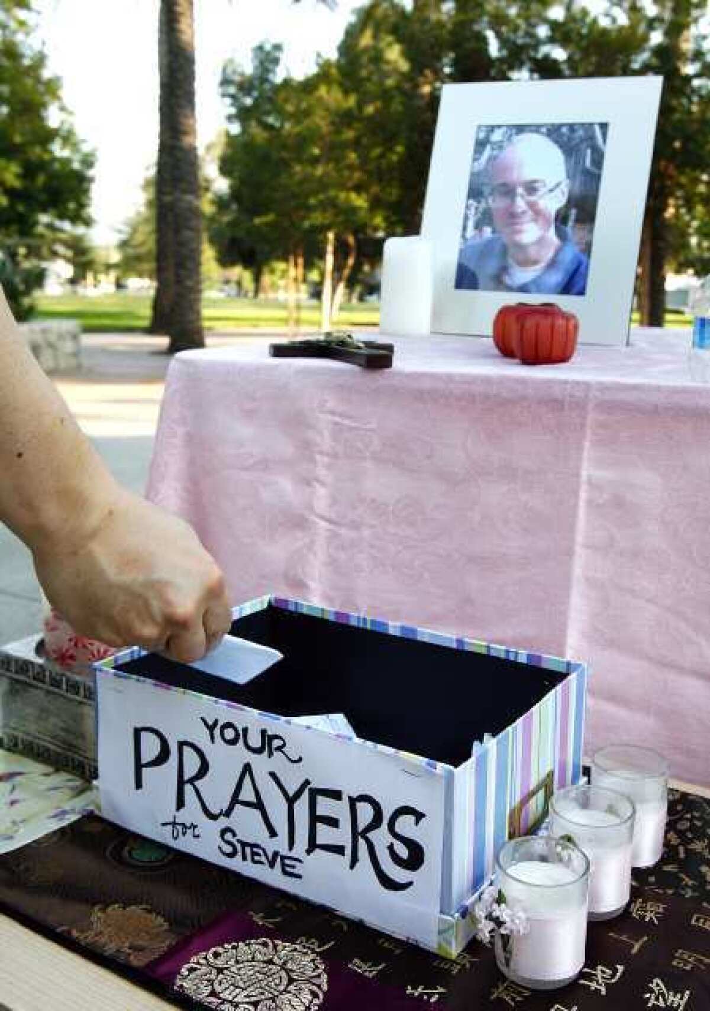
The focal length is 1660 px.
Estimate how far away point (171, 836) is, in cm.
97.2
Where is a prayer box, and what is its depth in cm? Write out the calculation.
Position in the image: (331, 787)
Endpoints: (100, 746), (577, 774)
Apparent size = sqrt((577 - 100)^2 + (774 - 746)^2) = 478 px
Real size ≈ 26.9 cm
Distance from the camera = focal length * real size / apparent size = 1660 * 26.9 / 478 = 93.4 cm
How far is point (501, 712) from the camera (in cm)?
99.6
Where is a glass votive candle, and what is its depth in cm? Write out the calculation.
Position in the image: (545, 911)
Endpoints: (543, 836), (545, 988)
Apparent size = sqrt((545 - 543)^2 + (988 - 836)^2) = 152 px
Real size ≈ 7.9 cm
Distance from the camera = focal length * real size / apparent size = 1660 * 7.9 / 152 = 86.3 cm
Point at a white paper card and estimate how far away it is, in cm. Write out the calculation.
Position in the image: (276, 801)
Endpoints: (100, 725), (440, 874)
Apparent size = sqrt((440 - 100)^2 + (874 - 725)^2) = 371 px
Real size ≈ 20.4 cm
Distance from the camera = focal length * real size / apparent size = 1660 * 20.4 / 371 = 91.3 cm
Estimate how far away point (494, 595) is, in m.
1.158
